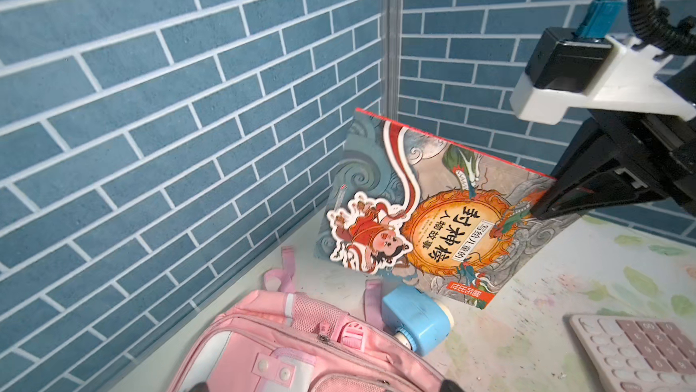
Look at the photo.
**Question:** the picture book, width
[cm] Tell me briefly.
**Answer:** Looks like 21.9 cm.

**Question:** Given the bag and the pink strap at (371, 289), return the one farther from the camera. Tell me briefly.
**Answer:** Looks like the pink strap.

